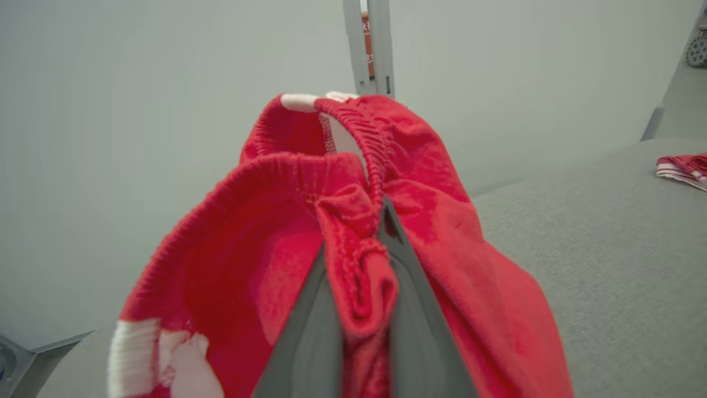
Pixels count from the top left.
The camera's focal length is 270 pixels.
Pixel 365,20 has a depth from the camera of 488 millimeters.
The picture puts pixel 61,184 at a depth of 477 millimeters.
Measured from the camera, the farther of pixel 512,197 and pixel 599,245 is pixel 512,197.
The distance from the camera to pixel 179,67 comes out to 439 millimeters.
